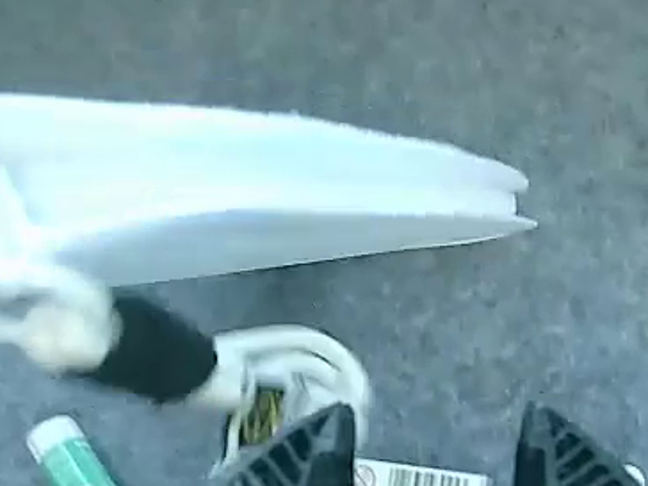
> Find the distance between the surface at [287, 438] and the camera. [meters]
The depth is 0.120 m.
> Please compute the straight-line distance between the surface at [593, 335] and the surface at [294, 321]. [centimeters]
Close to 11.9 cm.
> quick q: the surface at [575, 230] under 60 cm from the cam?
yes
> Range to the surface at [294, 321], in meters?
Around 0.328 m.
